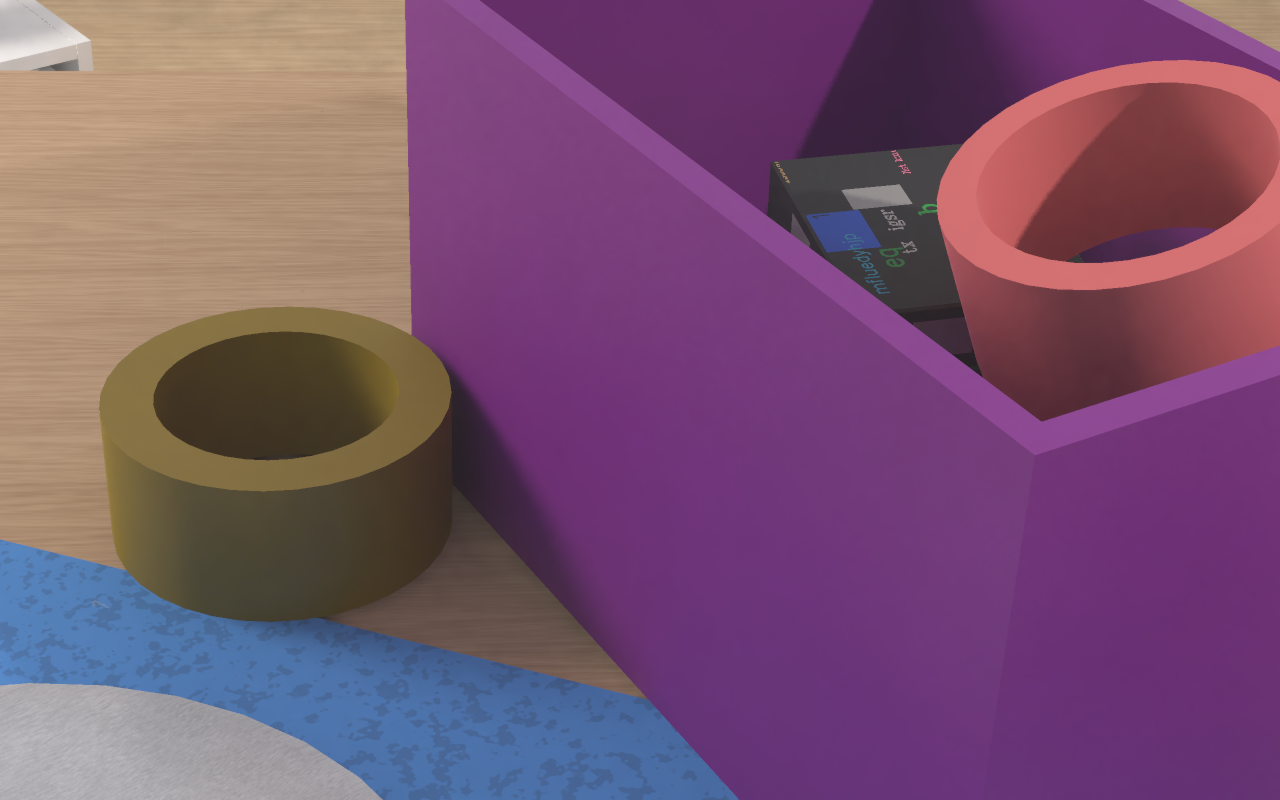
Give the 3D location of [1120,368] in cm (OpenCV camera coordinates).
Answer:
(11.7, -0.8, 55.3)

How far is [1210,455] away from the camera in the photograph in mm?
503

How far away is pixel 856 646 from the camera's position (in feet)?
1.81

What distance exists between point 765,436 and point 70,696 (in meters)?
0.21

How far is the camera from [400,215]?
92.0 centimetres

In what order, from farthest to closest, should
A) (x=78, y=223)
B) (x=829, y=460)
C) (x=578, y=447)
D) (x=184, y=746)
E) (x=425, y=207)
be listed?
(x=78, y=223), (x=425, y=207), (x=578, y=447), (x=184, y=746), (x=829, y=460)

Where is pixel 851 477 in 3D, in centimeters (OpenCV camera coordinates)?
(5.0, 1.8, 53.6)

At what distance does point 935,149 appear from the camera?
0.70 metres

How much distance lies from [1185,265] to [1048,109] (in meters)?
0.08

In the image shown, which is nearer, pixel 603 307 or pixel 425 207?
pixel 603 307

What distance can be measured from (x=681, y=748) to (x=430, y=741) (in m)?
0.07

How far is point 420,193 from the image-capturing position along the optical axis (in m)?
0.72

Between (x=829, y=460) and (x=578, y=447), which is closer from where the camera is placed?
(x=829, y=460)

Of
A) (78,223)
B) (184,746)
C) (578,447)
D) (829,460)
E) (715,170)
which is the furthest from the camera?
(78,223)

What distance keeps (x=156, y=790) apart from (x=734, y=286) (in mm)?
207

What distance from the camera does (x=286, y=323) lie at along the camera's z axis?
0.75 metres

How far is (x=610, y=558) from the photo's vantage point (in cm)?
66.3

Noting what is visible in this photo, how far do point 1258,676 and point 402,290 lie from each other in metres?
0.41

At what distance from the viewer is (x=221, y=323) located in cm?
74.4

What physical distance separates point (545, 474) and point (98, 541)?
150 millimetres

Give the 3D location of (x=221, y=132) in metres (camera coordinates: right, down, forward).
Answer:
(-0.181, -0.116, 0.980)

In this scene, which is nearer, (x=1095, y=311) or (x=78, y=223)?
(x=1095, y=311)

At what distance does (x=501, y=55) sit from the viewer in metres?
0.64
